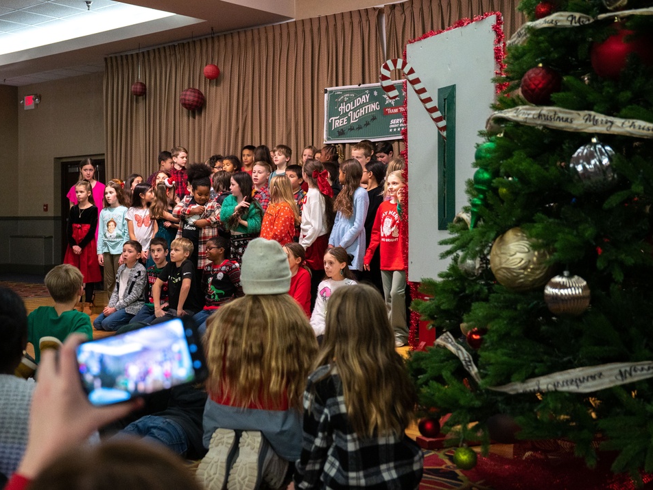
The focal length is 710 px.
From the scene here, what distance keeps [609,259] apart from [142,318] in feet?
16.1

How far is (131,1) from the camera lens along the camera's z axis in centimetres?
822

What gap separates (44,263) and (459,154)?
1148 centimetres

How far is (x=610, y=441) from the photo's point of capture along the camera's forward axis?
2029 mm

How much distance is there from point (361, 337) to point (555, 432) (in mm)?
659

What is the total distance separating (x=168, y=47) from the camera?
408 inches

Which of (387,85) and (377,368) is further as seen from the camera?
(387,85)

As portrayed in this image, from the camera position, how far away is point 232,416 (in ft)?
9.17

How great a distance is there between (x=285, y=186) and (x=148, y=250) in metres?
2.10

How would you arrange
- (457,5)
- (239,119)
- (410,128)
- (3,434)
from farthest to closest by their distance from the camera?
(239,119) > (457,5) > (410,128) > (3,434)

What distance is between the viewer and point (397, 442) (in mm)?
2200

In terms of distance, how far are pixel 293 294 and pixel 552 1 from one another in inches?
127

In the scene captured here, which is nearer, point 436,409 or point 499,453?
point 436,409

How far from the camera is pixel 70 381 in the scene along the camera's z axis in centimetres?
90

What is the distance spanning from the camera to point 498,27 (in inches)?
142

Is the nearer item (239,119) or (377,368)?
(377,368)

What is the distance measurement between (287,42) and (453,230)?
22.8 feet

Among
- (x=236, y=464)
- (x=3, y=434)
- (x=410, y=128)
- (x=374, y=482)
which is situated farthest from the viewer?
(x=410, y=128)

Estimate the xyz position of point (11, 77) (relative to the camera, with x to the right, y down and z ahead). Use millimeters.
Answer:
(-5761, -3053, 12942)

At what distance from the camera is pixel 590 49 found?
2.31 meters

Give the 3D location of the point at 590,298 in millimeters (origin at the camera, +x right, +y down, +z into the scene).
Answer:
(827, 166, 2205)

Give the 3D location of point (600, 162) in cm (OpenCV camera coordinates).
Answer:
(81, -25, 209)

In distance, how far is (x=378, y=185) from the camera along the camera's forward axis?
621cm
